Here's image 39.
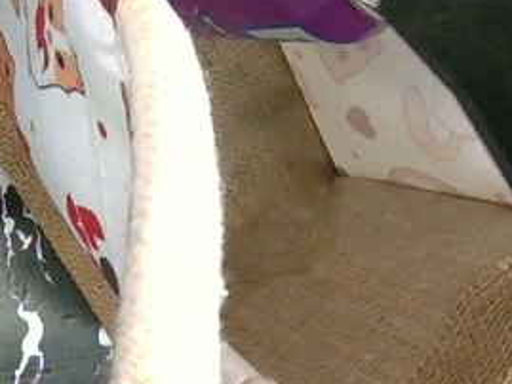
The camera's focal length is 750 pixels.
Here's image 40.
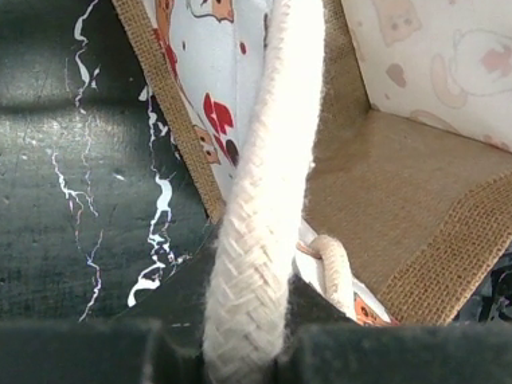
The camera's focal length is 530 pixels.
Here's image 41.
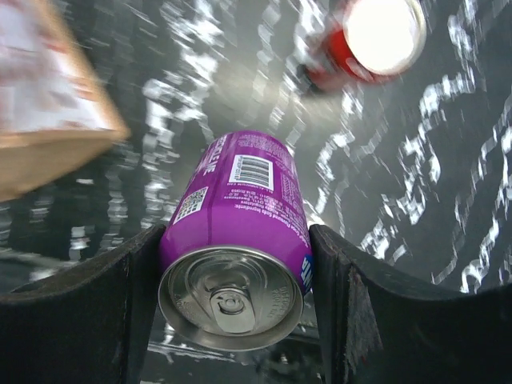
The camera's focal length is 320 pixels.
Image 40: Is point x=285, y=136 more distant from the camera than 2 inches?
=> Yes.
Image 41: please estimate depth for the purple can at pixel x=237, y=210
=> Maybe 4.4 inches.
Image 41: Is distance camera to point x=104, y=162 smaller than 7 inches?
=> No.
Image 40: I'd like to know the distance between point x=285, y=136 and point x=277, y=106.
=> Around 0.2 inches, point to point.
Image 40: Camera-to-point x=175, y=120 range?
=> About 10.8 inches.
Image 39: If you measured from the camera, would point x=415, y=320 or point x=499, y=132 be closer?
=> Should be point x=499, y=132.
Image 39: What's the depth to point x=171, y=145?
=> Somewhere near 3.1 inches.
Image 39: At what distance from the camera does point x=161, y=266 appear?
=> Maybe 2.7 inches.
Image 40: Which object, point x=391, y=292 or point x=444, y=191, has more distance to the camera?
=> The farther one is point x=444, y=191.
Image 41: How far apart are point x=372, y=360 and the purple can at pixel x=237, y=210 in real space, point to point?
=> Estimated: 2.4 inches.
